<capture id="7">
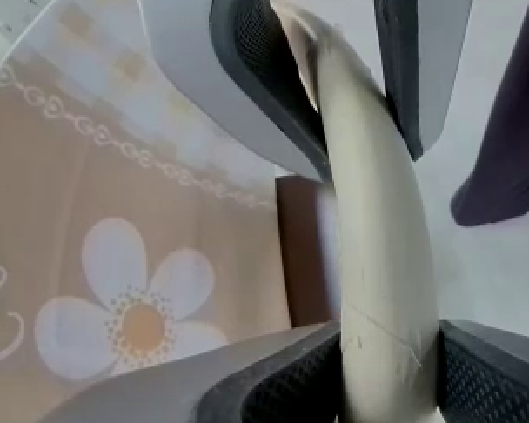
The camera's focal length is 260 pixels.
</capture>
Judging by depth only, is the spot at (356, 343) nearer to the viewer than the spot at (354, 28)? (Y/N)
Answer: Y.
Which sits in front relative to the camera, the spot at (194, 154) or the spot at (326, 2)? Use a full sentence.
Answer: Comparing the spot at (194, 154) with the spot at (326, 2), the nearer to the camera is the spot at (194, 154).
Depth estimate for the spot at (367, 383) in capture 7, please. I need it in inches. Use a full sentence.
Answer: The depth at the spot at (367, 383) in capture 7 is 2.7in.
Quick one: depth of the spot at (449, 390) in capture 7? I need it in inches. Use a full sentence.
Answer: The spot at (449, 390) in capture 7 lies at roughly 2.5in from the camera.
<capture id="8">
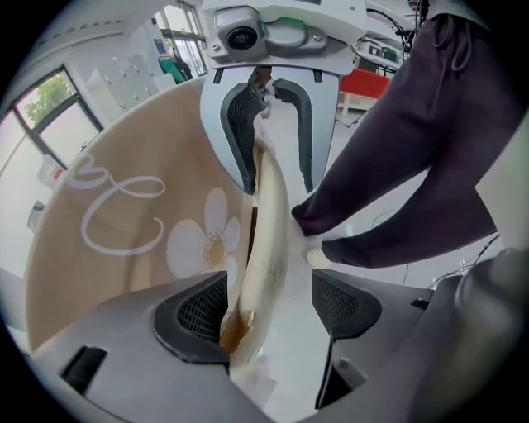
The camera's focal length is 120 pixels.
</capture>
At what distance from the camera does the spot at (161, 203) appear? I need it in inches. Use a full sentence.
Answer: From the lens, the spot at (161, 203) is about 3.2in away.
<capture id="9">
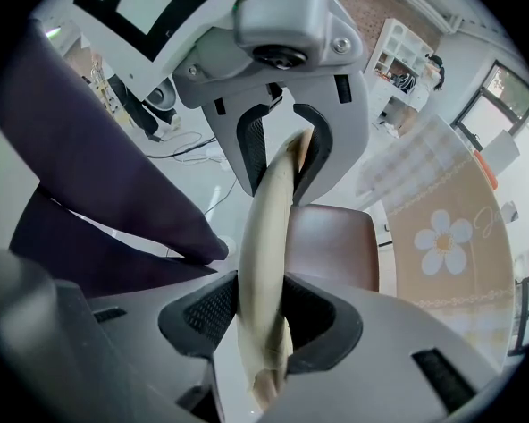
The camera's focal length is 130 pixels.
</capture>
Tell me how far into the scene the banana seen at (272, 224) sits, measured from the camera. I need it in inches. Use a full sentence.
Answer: Looking through the camera, the banana seen at (272, 224) is about 4.1in away.
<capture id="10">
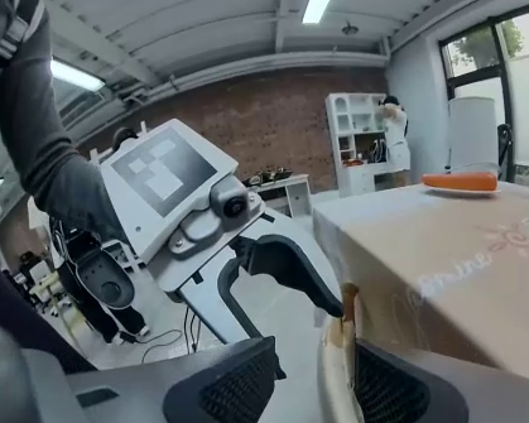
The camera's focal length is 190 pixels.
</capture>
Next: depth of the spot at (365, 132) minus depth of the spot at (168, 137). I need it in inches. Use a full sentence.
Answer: The depth of the spot at (365, 132) minus the depth of the spot at (168, 137) comes out to 105.0in.
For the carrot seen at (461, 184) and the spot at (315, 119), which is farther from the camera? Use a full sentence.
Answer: Of the two, the carrot seen at (461, 184) and the spot at (315, 119), the farther is the spot at (315, 119).
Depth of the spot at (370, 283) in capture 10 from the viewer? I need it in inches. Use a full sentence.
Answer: The camera is separated from the spot at (370, 283) in capture 10 by 7.3in.
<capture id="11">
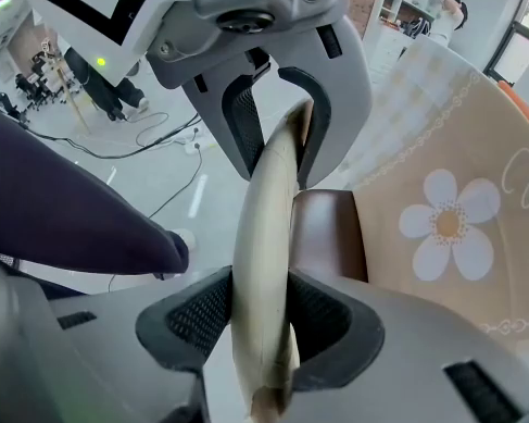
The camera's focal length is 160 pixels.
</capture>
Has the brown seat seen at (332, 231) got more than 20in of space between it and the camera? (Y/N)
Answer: N.
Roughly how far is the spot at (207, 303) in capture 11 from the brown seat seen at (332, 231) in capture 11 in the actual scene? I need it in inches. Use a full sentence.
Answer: The segment joining the spot at (207, 303) in capture 11 and the brown seat seen at (332, 231) in capture 11 has a length of 14.1in.
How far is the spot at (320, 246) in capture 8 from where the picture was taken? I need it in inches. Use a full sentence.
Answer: Measured from the camera, the spot at (320, 246) in capture 8 is 29.4in away.
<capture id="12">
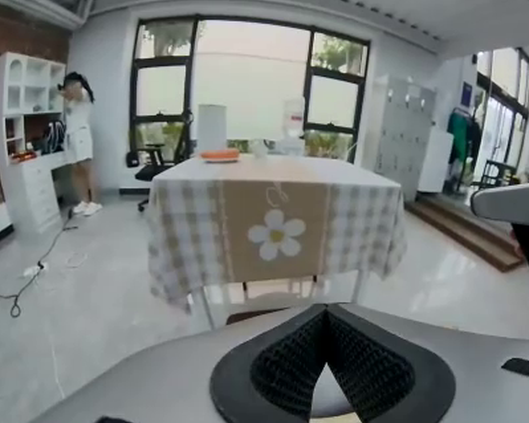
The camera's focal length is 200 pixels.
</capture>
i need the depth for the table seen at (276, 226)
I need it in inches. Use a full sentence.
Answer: From the lens, the table seen at (276, 226) is about 24.6in away.
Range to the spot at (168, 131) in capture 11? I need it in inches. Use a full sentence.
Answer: From where the picture was taken, the spot at (168, 131) in capture 11 is about 38.9in away.
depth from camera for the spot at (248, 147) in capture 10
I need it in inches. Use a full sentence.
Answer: From the lens, the spot at (248, 147) in capture 10 is about 125.0in away.
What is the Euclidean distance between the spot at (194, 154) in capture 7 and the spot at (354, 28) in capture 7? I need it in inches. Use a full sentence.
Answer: Going straight from the spot at (194, 154) in capture 7 to the spot at (354, 28) in capture 7 covers 48.1in.
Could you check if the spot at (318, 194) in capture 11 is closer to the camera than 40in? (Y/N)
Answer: Y.
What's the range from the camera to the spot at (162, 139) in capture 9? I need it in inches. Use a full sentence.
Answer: The spot at (162, 139) in capture 9 sits 41.2in from the camera.
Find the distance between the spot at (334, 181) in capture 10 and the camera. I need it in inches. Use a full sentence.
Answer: The camera is separated from the spot at (334, 181) in capture 10 by 126.0in.
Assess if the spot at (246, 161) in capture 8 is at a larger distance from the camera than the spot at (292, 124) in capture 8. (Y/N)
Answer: N.
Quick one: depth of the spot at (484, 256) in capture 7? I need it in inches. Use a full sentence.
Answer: The distance from the camera to the spot at (484, 256) in capture 7 comes out to 20.8in.
